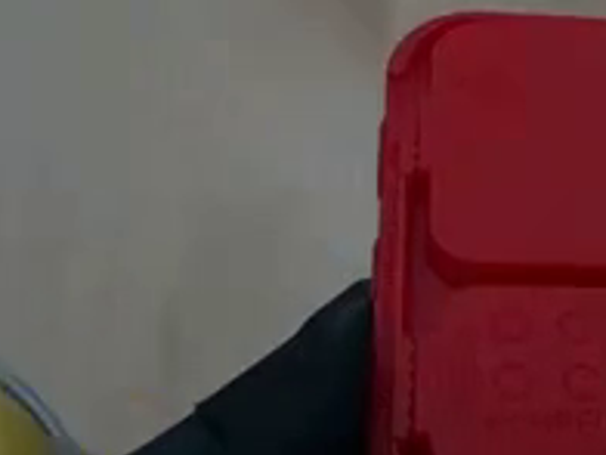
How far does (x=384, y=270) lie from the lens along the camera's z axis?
8.7 cm

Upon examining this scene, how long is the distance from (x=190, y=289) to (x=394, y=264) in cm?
13.4

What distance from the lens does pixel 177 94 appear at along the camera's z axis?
243 millimetres

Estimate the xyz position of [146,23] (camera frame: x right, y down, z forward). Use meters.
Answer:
(-0.037, -0.050, 0.256)

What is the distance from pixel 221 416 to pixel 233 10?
18.7cm

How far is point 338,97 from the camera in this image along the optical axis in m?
0.232

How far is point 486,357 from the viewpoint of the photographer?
0.079 metres

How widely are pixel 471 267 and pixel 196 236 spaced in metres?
0.144

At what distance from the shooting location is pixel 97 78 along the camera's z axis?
25.1 cm

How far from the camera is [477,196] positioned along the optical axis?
0.289ft

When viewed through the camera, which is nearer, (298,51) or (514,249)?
(514,249)

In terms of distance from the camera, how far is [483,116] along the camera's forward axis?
0.310 feet

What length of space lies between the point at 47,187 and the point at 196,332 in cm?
5.3

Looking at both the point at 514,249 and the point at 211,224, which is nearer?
the point at 514,249

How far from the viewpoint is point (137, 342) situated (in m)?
0.214

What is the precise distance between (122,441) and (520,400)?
0.459 feet

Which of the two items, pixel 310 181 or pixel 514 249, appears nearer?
pixel 514 249

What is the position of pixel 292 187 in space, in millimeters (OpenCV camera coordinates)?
(-1, -9, 223)

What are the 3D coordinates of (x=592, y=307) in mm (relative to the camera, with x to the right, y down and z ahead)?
(24, 7, 81)

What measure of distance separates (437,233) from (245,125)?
15.3 cm

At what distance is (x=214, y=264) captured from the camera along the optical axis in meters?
0.219
